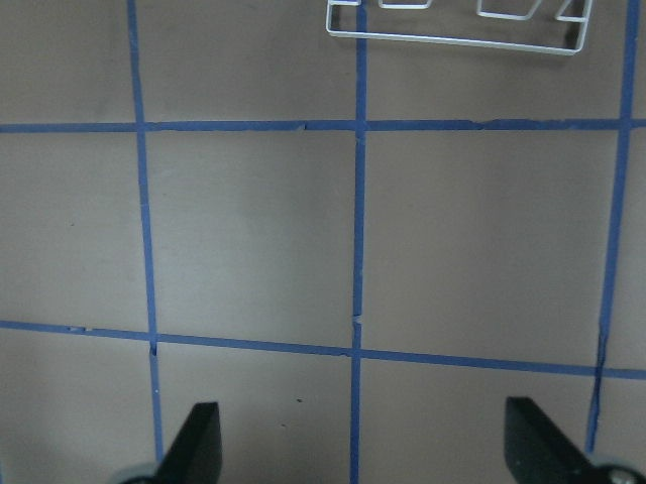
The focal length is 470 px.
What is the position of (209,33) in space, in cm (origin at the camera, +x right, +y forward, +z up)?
(-12.1, 47.3, 20.9)

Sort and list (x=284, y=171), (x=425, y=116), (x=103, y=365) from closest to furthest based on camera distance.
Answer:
(x=425, y=116), (x=284, y=171), (x=103, y=365)

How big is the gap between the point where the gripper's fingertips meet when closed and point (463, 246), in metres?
0.333

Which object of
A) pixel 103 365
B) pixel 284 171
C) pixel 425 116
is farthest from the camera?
pixel 103 365

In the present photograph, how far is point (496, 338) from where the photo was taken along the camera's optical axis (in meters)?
0.474

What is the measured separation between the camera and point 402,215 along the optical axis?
1.542 feet

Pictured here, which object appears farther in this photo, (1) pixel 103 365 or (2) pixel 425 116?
(1) pixel 103 365

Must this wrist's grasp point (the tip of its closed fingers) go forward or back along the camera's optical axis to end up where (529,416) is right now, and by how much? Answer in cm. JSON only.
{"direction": "back", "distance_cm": 2.8}

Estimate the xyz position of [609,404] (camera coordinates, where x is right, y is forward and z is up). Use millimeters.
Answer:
(281, 465, -166)

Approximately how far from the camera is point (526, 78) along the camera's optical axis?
0.429 m

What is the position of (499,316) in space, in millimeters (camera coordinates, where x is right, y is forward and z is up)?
(171, 470, -78)

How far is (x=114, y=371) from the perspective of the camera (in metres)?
0.564

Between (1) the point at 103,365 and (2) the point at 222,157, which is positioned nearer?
(2) the point at 222,157

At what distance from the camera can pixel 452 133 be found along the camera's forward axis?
44.9 cm

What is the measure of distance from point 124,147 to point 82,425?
355 millimetres

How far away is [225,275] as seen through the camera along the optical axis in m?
0.516

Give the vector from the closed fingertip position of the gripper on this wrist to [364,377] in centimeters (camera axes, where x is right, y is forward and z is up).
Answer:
(2.8, 34.7, -9.1)

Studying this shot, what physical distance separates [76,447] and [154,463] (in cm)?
11.0

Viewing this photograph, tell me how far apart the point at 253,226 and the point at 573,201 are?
318 mm

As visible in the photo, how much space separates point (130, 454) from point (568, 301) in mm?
539

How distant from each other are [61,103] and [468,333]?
1.660 feet

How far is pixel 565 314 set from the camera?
1.502ft

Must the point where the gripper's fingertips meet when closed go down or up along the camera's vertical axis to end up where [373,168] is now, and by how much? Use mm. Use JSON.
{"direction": "up", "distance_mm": 130}

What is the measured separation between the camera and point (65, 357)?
573 mm

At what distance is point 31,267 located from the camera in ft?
1.835

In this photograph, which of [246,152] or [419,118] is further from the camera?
[246,152]

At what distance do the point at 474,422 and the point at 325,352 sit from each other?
0.571 feet
